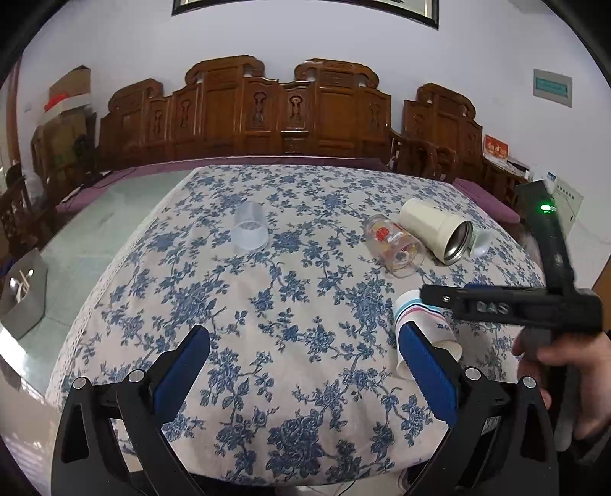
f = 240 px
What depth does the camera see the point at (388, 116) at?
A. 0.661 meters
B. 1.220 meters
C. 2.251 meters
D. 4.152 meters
B.
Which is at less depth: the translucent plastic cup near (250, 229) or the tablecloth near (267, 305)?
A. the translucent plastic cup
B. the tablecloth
B.
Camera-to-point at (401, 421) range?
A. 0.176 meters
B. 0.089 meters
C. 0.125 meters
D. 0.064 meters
A.
